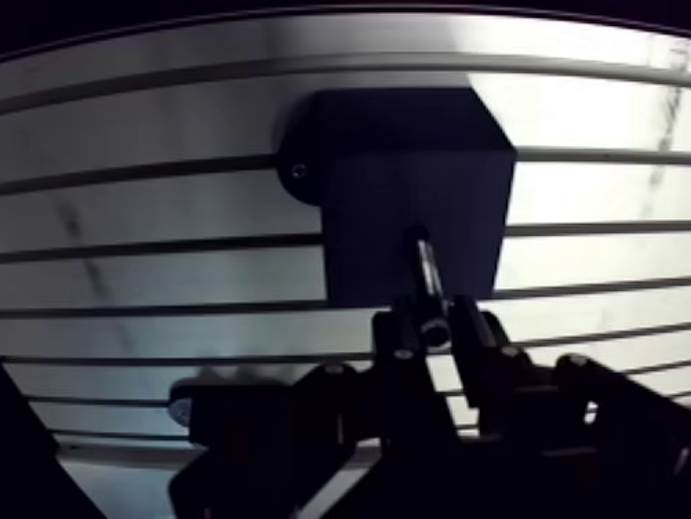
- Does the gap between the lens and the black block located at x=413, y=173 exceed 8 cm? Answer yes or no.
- Yes.
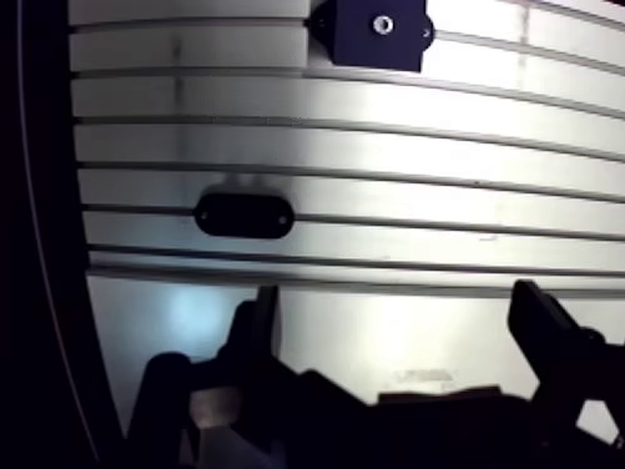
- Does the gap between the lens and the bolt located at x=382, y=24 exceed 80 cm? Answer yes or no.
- No.
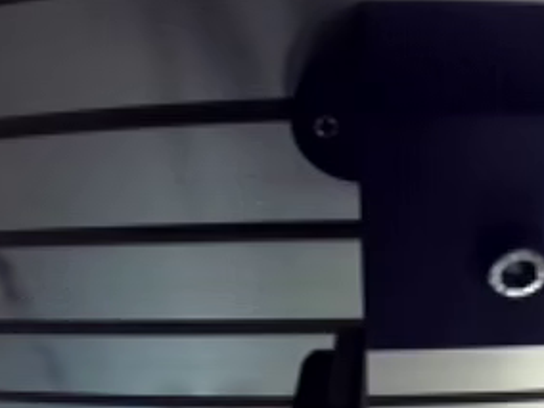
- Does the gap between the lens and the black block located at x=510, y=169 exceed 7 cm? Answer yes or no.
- Yes.
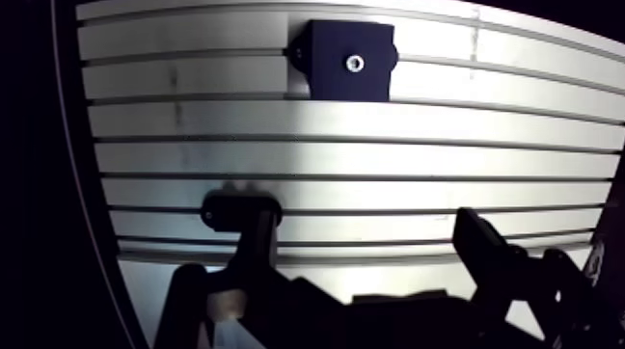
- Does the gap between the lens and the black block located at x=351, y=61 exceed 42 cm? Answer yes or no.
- No.
